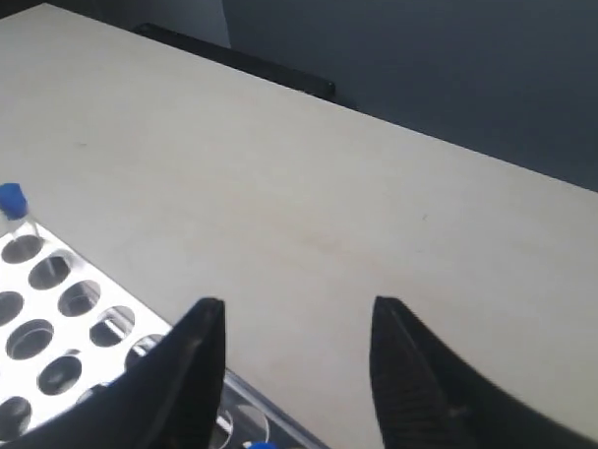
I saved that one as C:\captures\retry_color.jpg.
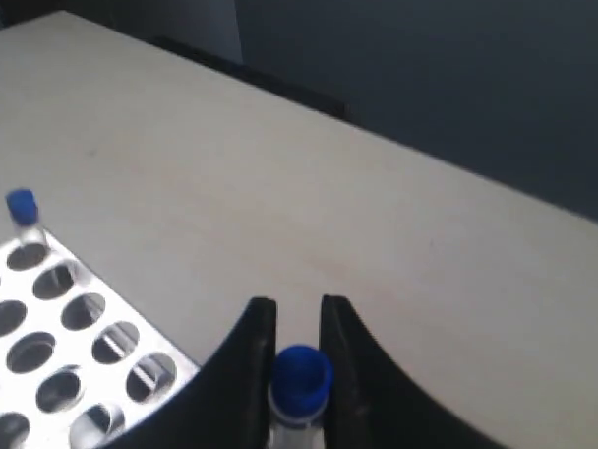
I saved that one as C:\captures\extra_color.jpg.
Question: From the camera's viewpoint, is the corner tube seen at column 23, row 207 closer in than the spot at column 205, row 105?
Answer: yes

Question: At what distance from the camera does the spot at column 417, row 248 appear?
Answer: 371 mm

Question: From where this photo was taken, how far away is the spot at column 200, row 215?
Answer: 407 mm

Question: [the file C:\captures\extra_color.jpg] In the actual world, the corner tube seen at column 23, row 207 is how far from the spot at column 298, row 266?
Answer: 188 mm

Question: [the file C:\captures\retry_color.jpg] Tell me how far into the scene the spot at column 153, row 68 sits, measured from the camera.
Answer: 585 mm

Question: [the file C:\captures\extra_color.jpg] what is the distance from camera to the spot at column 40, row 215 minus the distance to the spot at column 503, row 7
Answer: -200 mm

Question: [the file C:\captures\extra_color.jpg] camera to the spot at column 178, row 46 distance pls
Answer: 1145 mm

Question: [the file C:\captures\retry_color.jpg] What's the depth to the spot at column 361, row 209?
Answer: 388 mm

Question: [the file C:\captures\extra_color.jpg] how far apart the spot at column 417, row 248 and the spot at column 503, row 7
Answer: 421 mm

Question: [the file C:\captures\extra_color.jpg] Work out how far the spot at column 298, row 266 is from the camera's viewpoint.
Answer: 362 mm

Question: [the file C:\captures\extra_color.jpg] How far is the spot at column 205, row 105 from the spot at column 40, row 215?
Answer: 209 mm

